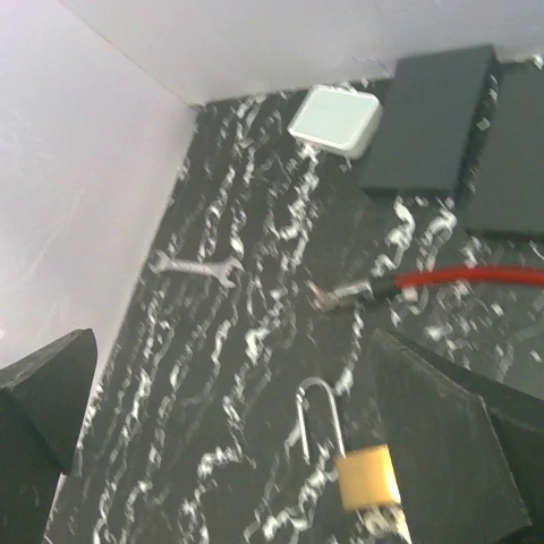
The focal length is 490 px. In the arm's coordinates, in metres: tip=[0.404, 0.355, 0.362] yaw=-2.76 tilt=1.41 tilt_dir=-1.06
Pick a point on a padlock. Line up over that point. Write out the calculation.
Padlock: pixel (366, 470)
Spot straight below the gripper: (498, 456)
Gap right in the image ≈ -0.107 m
Gap up in the image ≈ -0.002 m
Image right, in the arm's axes = (cos(yaw), sin(yaw)) = (cos(-2.76), sin(-2.76)) = (-0.928, -0.372)
Image up, in the arm's axes = (-sin(yaw), cos(yaw)) = (0.372, -0.928)
Move = gap right * image right + gap up * image up = -0.107 * (-0.928, -0.372) + (-0.002) * (0.372, -0.928) = (0.099, 0.042) m
New position = tip + move = (0.404, 0.355) + (0.099, 0.042) = (0.503, 0.397) m
Length of the move = sqrt(0.099^2 + 0.042^2) = 0.108 m
Already lined up (within 0.02 m)? 0.108 >= 0.02, so no
